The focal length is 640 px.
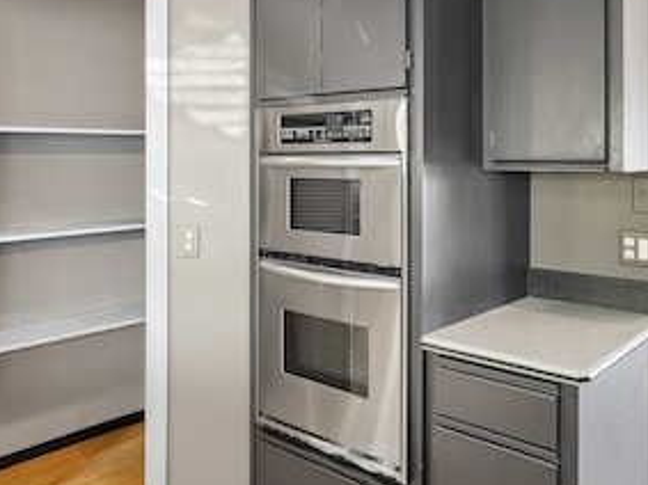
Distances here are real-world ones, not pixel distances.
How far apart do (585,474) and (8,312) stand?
111 inches

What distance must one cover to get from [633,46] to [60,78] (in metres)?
2.82

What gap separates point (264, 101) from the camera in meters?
2.30

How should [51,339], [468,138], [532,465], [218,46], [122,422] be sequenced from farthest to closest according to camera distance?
1. [122,422]
2. [51,339]
3. [218,46]
4. [468,138]
5. [532,465]

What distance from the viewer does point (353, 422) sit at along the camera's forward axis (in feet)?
6.81

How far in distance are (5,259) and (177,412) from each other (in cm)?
143

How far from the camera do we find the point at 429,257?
1.86m

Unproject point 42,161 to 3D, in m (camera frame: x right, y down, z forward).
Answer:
(-1.32, -0.42, 3.47)

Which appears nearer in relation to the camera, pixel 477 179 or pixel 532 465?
pixel 532 465

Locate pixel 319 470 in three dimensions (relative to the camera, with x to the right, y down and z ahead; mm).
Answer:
(13, 720, 2216)

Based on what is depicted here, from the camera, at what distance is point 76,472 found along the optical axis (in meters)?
3.42

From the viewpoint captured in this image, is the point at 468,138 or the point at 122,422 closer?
the point at 468,138

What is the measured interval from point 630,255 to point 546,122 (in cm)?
57

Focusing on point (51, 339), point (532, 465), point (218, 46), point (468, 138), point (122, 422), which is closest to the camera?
point (532, 465)

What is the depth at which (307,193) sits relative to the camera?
7.14 ft

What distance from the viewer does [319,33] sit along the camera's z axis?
2.06 metres

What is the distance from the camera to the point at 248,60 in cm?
234

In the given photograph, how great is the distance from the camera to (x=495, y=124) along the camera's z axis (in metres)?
1.90

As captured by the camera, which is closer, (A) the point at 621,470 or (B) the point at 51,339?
(A) the point at 621,470

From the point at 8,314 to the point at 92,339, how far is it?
0.41 meters

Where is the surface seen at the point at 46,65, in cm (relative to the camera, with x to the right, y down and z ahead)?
(-131, -89, 343)

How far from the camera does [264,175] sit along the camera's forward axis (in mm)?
2329

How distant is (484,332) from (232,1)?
146 cm
